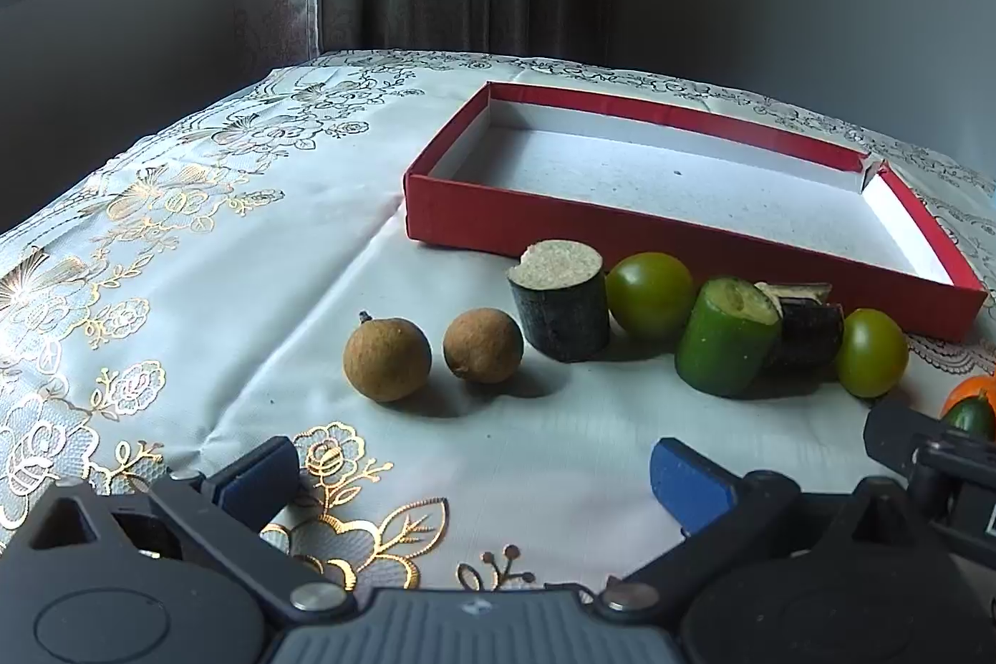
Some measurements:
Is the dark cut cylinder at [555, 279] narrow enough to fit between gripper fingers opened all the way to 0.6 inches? No.
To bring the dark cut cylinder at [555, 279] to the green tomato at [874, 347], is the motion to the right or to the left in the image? Right.
